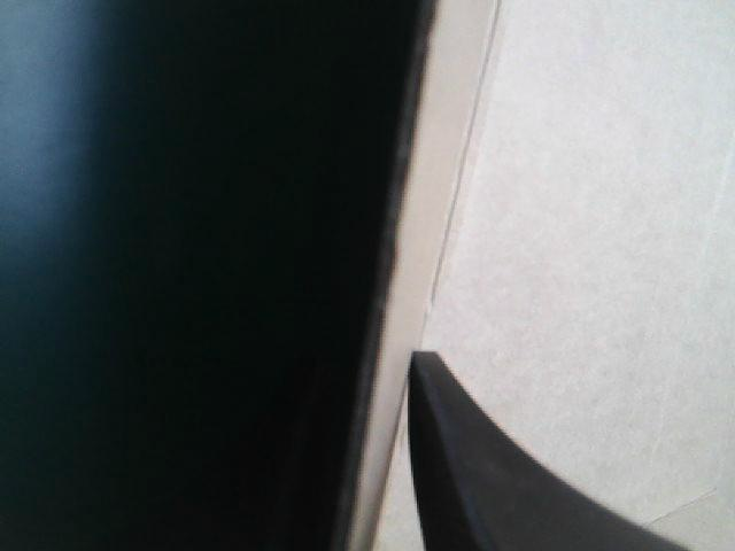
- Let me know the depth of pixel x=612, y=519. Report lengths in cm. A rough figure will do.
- approximately 6 cm
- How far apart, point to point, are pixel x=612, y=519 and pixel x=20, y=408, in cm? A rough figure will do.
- approximately 9 cm
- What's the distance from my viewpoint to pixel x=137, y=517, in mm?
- approximately 116 mm
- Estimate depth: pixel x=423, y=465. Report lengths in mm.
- approximately 99 mm
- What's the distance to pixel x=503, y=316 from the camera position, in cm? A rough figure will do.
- approximately 18 cm
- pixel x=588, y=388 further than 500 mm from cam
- no
